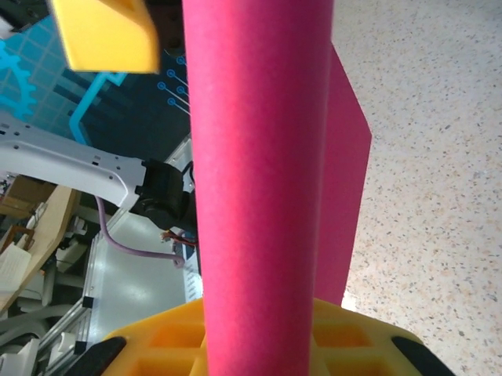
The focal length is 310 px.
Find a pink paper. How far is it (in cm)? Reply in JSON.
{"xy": [259, 52], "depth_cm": 3.8}
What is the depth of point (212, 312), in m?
0.05
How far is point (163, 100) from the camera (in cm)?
71.4
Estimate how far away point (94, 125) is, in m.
0.71
